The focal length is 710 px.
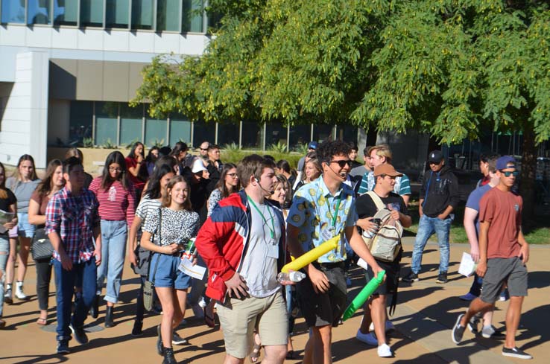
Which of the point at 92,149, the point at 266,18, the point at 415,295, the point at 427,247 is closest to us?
the point at 415,295

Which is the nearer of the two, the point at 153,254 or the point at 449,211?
the point at 153,254

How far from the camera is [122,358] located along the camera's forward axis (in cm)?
671

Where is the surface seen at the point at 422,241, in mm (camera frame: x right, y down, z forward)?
(2275, 921, 11000)

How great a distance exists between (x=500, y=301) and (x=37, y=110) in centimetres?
2777

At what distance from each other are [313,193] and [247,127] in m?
29.5

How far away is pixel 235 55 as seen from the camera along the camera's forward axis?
66.6 feet

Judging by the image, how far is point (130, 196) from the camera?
325 inches

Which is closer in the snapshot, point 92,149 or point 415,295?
point 415,295

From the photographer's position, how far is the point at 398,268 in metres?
7.17

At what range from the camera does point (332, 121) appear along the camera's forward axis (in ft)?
67.6

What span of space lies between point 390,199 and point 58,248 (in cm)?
325

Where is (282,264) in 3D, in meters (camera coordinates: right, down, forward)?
(0.06, 0.60, 5.14)

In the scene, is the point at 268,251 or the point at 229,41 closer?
the point at 268,251

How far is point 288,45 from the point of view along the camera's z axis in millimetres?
16453

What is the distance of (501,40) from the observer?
1466cm

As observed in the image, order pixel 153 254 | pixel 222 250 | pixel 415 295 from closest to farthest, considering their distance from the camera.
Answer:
pixel 222 250, pixel 153 254, pixel 415 295

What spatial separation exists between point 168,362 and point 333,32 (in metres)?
10.7

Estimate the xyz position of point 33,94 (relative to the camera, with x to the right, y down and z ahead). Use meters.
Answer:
(-11.19, -4.03, 32.94)

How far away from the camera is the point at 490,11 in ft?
49.8

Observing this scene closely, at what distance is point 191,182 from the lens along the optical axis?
10.0m

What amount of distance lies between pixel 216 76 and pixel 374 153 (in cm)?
1374

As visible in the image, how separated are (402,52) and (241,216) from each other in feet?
36.2
